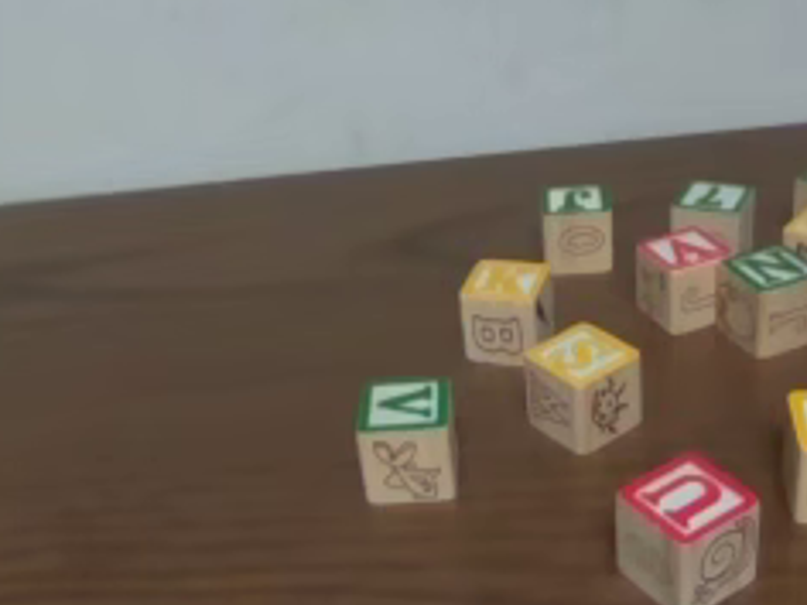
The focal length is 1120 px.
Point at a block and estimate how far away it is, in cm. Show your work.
Position in the image: (689, 511)
Endpoints: (621, 570), (758, 501)
Span in the image = √((758 - 621)² + (570 - 501)²) = 153 px
Actual span ≈ 4.5 cm
Depth = focal length · actual span / span in the image = 1120 · 4.5 / 153 = 32.9 cm
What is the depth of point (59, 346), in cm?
48.4
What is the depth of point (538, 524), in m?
0.357
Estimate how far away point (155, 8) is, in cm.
57.8
